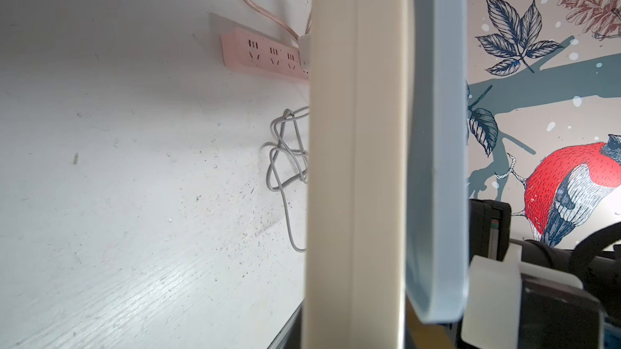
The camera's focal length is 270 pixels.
The real-world width of the pink power strip is close to 5.0 centimeters.
